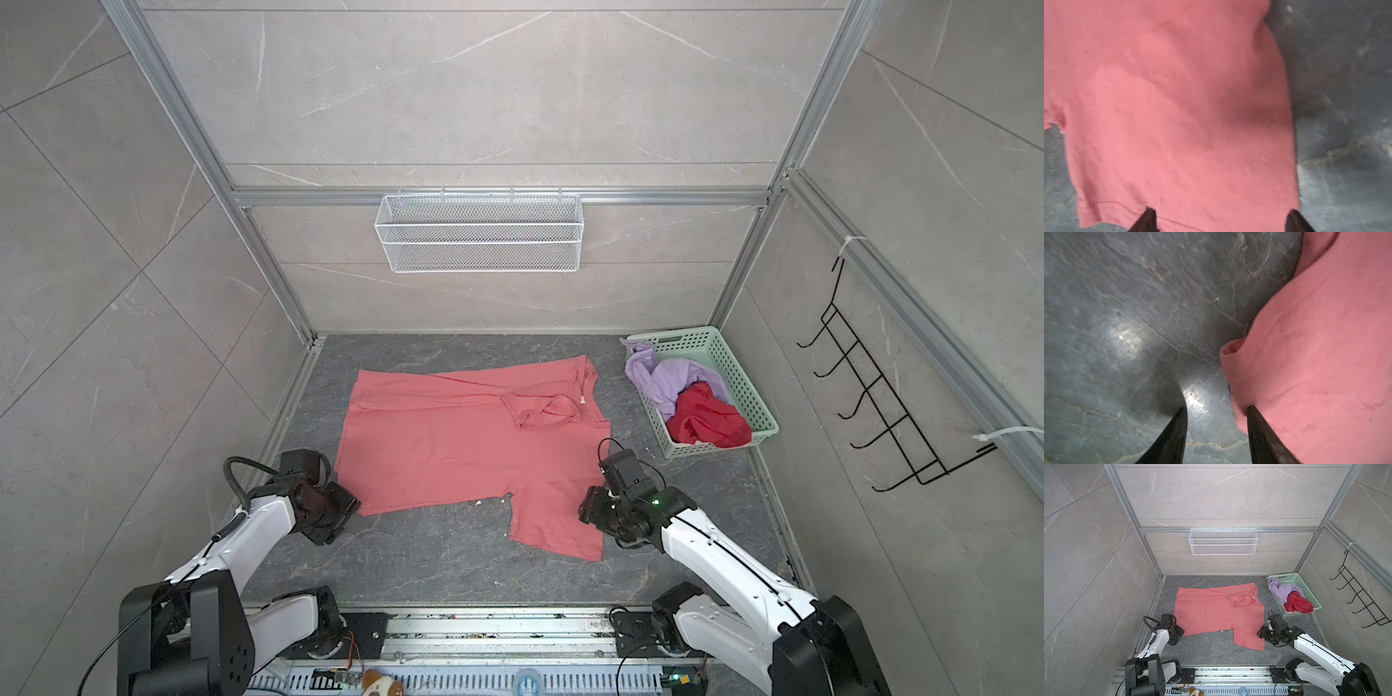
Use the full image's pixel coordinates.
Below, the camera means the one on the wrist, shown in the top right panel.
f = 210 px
1. How far is the fabric at <1145, 54> displaced sideways from the gripper fingers? Report lengths in millimetres.
52 millimeters left
2. How deep is the fabric at <1145, 54> relative to the fingertips, in the gripper's pointing direction? Report lengths in millimetres.
about 85 millimeters
